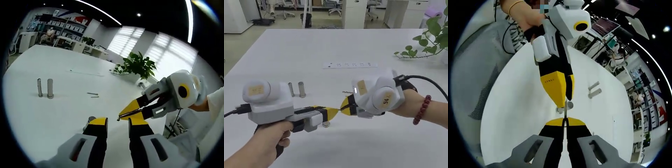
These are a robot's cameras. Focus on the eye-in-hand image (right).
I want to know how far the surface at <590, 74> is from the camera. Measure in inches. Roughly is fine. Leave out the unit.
17
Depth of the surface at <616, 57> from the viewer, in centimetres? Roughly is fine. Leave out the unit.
156
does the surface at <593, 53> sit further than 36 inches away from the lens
Yes
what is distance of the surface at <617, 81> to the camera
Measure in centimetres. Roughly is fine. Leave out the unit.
69
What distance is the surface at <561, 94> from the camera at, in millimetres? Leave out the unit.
94
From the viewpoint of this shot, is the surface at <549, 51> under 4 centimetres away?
No
